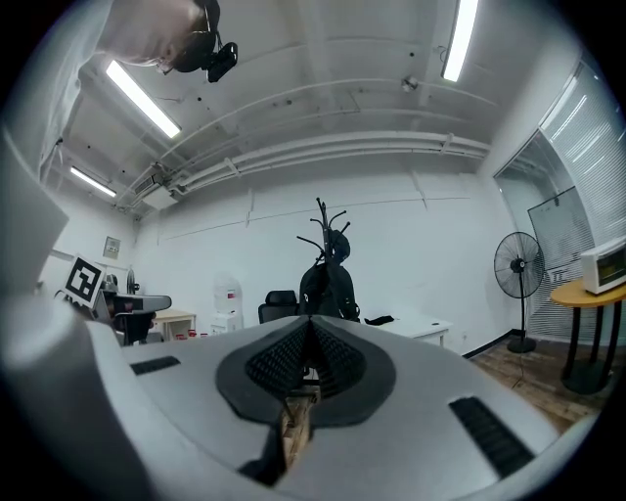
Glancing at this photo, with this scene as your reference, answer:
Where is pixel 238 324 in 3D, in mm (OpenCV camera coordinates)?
(-909, 941, 1550)

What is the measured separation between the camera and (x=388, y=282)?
1.50 metres

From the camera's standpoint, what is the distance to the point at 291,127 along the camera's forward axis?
82.38 inches

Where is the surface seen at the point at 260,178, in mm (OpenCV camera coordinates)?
(-888, -1149, 2282)

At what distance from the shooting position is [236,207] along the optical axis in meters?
2.18

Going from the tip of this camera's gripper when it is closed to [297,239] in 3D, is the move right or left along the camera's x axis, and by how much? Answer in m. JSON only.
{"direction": "left", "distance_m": 0.187}

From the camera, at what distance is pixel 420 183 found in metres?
1.77

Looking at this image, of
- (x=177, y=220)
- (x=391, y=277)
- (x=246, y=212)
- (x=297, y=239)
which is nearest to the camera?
(x=391, y=277)

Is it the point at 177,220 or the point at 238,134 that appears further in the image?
the point at 177,220

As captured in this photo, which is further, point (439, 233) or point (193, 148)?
point (193, 148)

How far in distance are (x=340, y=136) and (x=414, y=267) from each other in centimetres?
172.2

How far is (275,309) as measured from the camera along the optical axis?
1494mm

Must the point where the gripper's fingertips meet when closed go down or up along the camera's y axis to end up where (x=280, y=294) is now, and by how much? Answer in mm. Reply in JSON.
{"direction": "down", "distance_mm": 473}

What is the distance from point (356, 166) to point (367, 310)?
1985 millimetres

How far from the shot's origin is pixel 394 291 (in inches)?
57.39

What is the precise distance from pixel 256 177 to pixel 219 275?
5.554 ft

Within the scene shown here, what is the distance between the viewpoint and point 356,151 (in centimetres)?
165.3

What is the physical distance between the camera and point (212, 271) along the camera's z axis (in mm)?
1914

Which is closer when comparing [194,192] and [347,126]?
[347,126]

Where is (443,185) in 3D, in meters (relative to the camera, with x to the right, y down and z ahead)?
(1.959, -0.922, 1.694)

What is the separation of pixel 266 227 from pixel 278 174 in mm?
959

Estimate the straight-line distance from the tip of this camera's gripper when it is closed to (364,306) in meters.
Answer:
1.59

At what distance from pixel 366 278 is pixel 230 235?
196.3cm

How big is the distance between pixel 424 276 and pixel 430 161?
190.8 cm

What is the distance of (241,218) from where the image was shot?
2087mm

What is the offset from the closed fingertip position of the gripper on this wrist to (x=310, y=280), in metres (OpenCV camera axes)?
(-0.008, 0.128, 0.669)

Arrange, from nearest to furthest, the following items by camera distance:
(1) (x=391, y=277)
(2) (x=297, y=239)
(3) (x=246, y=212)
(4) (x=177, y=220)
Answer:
(1) (x=391, y=277)
(2) (x=297, y=239)
(3) (x=246, y=212)
(4) (x=177, y=220)
